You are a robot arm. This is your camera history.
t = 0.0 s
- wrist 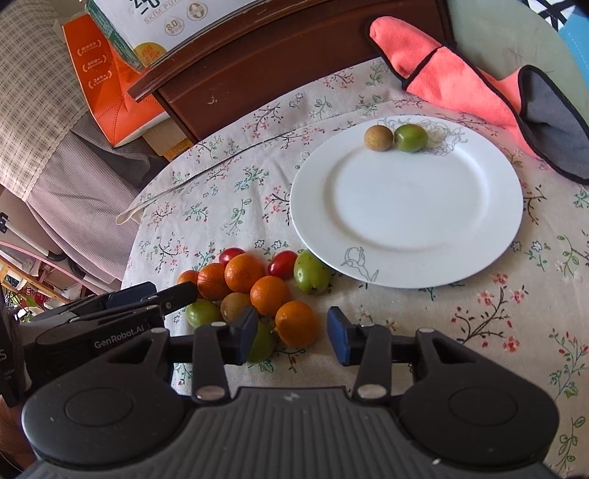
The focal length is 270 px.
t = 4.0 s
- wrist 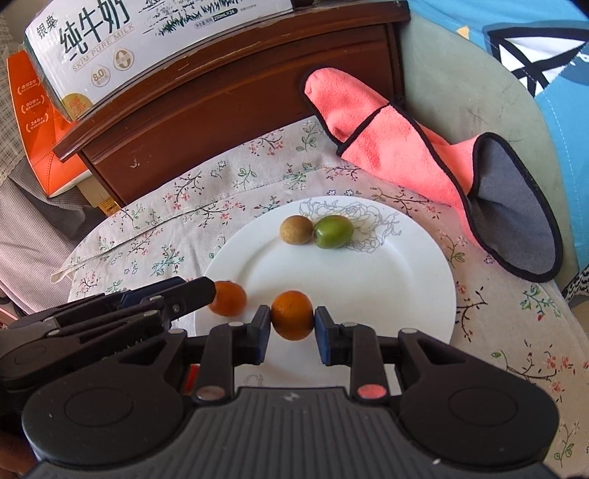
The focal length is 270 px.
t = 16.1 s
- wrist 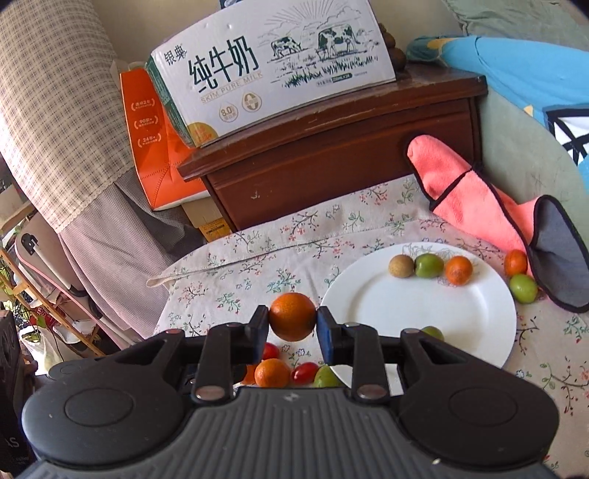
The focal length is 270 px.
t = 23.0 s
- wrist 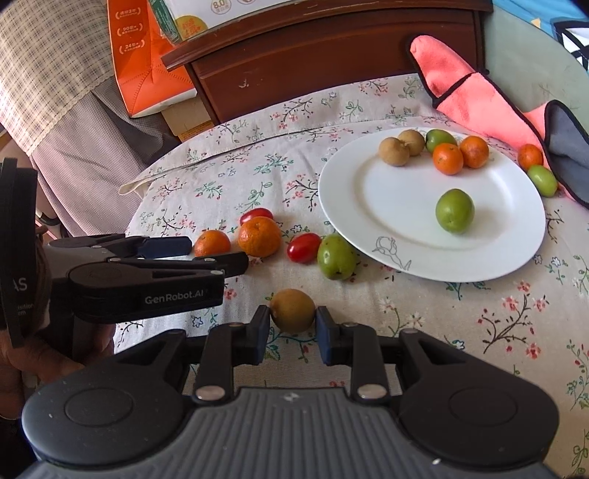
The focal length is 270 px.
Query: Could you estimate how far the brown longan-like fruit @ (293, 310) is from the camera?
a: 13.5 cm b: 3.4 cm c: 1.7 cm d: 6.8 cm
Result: a
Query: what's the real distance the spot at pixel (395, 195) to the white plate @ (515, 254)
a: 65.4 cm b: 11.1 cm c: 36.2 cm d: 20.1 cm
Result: b
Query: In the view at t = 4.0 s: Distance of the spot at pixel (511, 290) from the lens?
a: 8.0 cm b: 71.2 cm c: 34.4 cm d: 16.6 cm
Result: d
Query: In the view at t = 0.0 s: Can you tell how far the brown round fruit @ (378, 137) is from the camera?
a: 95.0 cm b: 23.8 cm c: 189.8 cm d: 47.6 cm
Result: b
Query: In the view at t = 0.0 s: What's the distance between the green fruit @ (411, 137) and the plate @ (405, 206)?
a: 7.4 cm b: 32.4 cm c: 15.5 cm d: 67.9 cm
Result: a
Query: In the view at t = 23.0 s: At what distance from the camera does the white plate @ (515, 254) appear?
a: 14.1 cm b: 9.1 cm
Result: a
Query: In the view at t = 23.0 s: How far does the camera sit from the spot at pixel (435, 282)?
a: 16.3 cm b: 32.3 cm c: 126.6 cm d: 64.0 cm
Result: a
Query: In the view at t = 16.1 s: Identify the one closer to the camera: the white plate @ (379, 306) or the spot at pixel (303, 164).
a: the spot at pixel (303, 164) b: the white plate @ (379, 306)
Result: b
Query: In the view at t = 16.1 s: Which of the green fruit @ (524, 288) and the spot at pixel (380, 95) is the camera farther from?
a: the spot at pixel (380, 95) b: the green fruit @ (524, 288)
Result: a
